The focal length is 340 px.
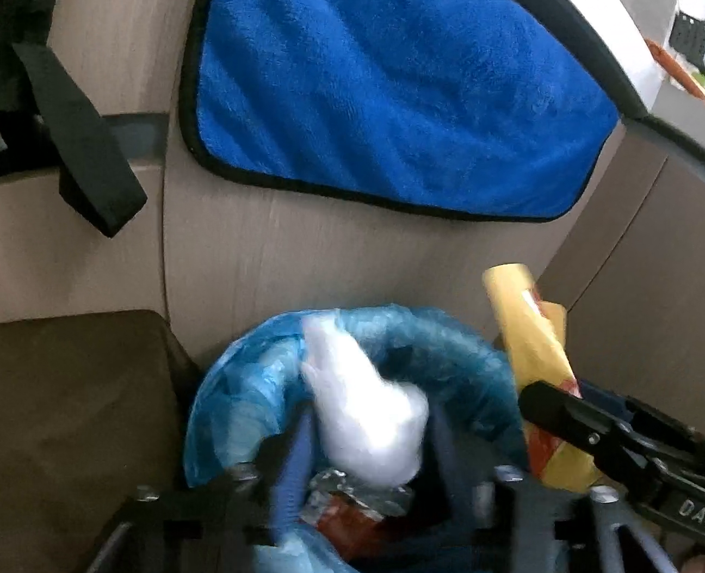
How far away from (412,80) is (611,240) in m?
0.298

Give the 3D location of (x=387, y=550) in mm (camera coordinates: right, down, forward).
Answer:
(26, 219, 214)

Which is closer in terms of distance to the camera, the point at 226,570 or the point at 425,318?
the point at 226,570

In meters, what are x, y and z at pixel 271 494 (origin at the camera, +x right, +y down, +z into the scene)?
(-0.020, 0.048, 0.066)

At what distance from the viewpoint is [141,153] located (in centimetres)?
13.8

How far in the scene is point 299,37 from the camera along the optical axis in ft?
0.397

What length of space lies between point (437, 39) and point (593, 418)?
0.199m

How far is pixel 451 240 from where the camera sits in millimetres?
272

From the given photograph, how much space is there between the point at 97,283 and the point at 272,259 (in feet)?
0.399

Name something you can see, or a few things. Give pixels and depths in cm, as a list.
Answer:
- crumpled white tissue (362,410): 9.3 cm
- bin (242,388): 16.8 cm

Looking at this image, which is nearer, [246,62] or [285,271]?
[246,62]

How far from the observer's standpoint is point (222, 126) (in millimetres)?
140

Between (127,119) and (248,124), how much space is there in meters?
0.065

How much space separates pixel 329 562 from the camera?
0.106 meters

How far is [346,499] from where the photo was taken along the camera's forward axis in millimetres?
251

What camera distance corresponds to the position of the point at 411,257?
10.50 inches

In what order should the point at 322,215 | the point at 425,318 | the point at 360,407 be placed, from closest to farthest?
the point at 360,407 < the point at 322,215 < the point at 425,318

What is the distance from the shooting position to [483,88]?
0.171 metres
